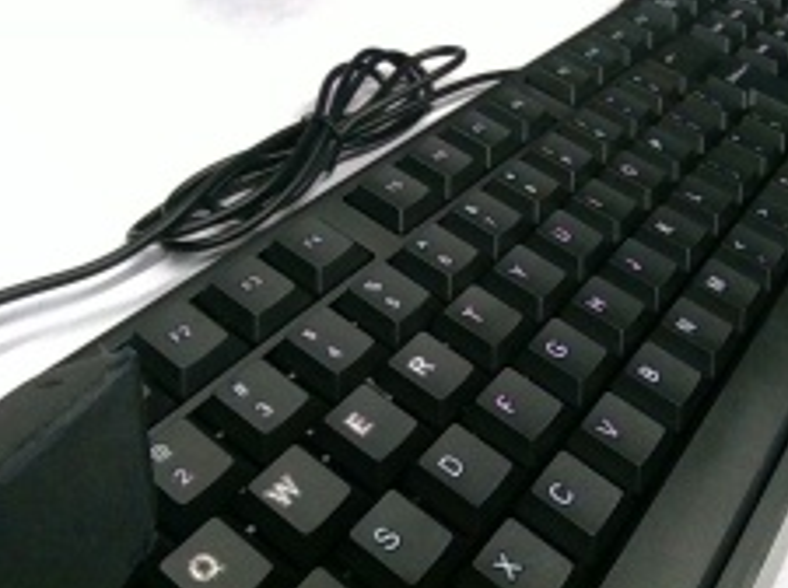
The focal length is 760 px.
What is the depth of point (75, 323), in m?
0.176
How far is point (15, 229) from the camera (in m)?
0.193
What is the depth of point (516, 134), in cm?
21.6
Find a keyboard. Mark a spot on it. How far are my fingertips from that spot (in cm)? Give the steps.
Where the fingertips would meet: at (520, 372), depth ≈ 11.2 cm
Keyboard: at (495, 379), depth ≈ 15.5 cm
Ahead = object depth - fingertip depth = 15.5 - 11.2 = 4.3 cm
Right of the fingertips ≈ -0.1 cm
Down from the fingertips ≈ 0.4 cm
Straight-line distance = √(ahead² + right² + down²) = √(4.3² + (-0.1)² + 0.4²) = 4.3 cm
